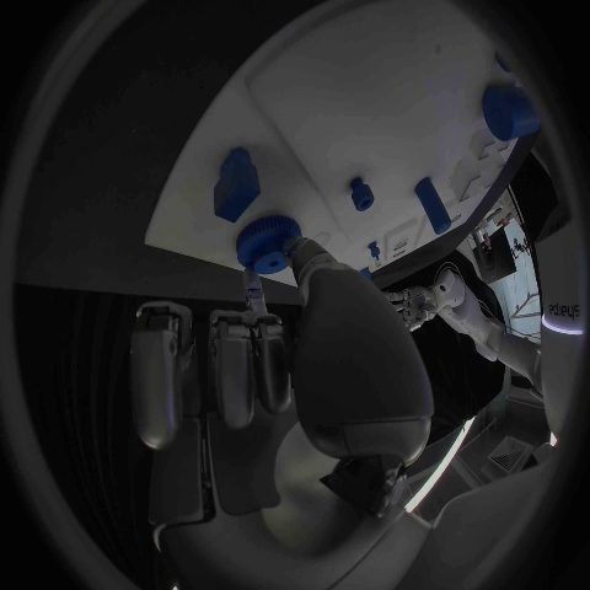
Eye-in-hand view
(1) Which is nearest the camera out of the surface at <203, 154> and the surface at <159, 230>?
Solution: surface at <203, 154>
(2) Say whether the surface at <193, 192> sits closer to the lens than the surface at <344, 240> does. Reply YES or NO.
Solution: YES
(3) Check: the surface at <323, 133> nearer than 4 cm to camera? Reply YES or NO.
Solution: NO
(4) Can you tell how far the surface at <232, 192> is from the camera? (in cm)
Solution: 6.3
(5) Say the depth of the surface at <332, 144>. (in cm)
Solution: 6.8
